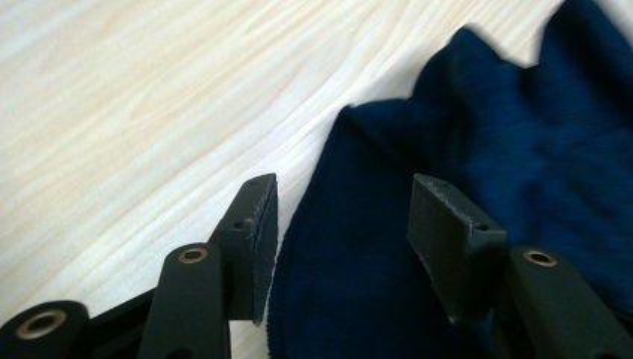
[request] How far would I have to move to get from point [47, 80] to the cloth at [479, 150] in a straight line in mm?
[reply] Somewhere around 271 mm.
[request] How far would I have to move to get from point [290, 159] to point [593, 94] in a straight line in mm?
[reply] Somewhere around 175 mm.
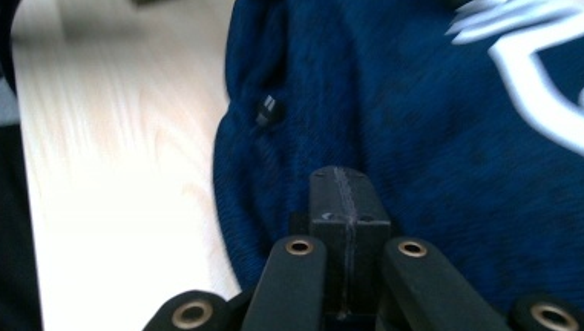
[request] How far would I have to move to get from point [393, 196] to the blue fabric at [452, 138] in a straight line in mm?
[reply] Somewhere around 47 mm.
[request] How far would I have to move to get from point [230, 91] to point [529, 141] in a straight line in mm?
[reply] Somewhere around 155 mm.
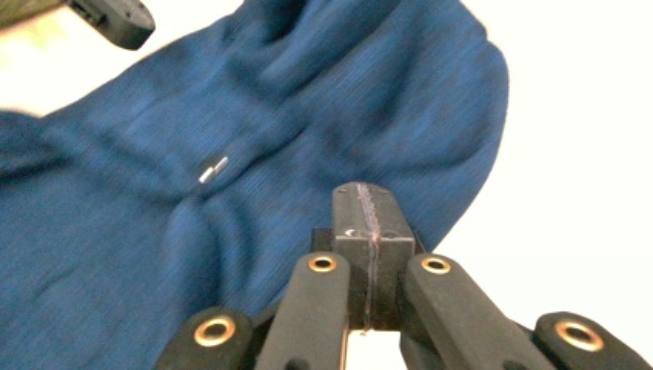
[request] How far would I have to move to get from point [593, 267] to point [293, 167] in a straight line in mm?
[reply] Somewhere around 141 mm.
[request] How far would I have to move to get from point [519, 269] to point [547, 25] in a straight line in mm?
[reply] Somewhere around 179 mm.
